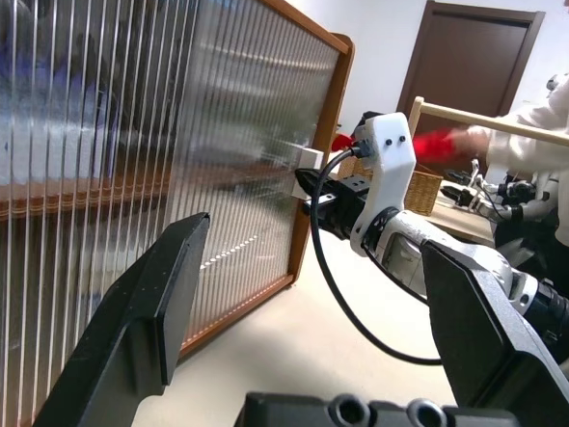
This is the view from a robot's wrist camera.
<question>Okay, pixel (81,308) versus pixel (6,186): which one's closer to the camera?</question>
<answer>Pixel (6,186), it seems.</answer>
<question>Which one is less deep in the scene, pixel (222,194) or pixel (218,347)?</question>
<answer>Pretty sure it's pixel (222,194).</answer>
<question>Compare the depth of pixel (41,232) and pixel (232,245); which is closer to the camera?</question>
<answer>Pixel (41,232), I think.</answer>
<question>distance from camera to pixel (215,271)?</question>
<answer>It's roughly 34.4cm from the lens.</answer>
